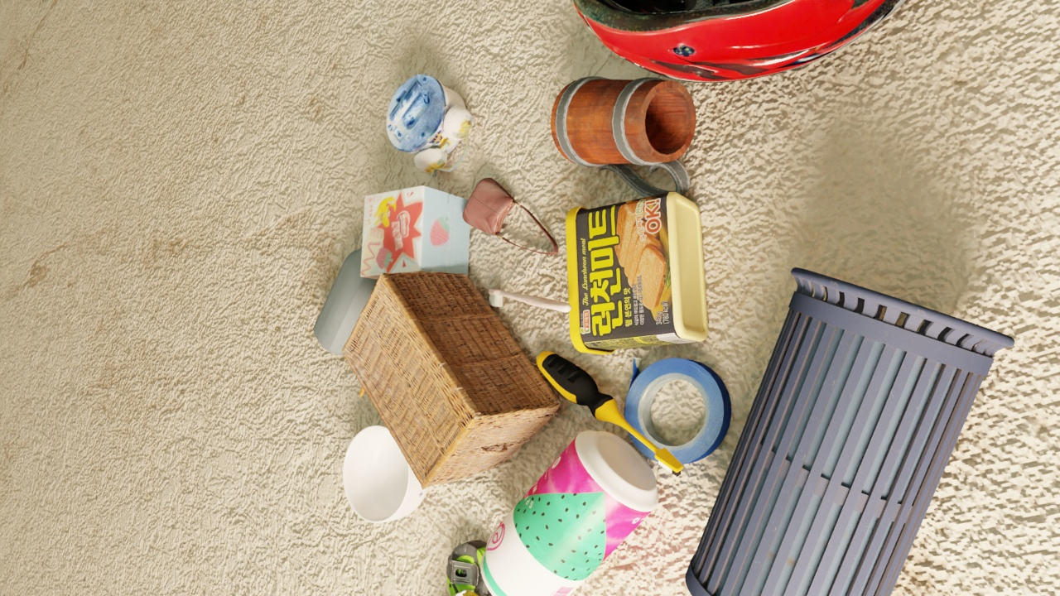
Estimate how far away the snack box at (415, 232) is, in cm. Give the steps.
Edge pixels: (362, 232), (470, 232)
Real span ~ 11.8 cm
Span in the image = 470 - 362 = 108 px
Focal length ~ 760 px
Depth = focal length * real span / span in the image = 760 * 11.8 / 108 = 83.0 cm
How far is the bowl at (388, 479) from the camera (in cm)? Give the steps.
Edge pixels: (355, 435), (404, 517)
Real span ~ 10.5 cm
Span in the image = sqrt((404 - 355)**2 + (517 - 435)**2) = 96 px
Depth = focal length * real span / span in the image = 760 * 10.5 / 96 = 83.1 cm
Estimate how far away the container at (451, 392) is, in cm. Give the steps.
Edge pixels: (378, 279), (509, 458)
Real span ~ 21.9 cm
Span in the image = sqrt((509 - 378)**2 + (458 - 279)**2) = 222 px
Depth = focal length * real span / span in the image = 760 * 21.9 / 222 = 75.0 cm
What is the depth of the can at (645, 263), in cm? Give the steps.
Edge pixels: (637, 199), (636, 347)
Real span ~ 13.1 cm
Span in the image = sqrt((637 - 636)**2 + (347 - 199)**2) = 148 px
Depth = focal length * real span / span in the image = 760 * 13.1 / 148 = 67.3 cm
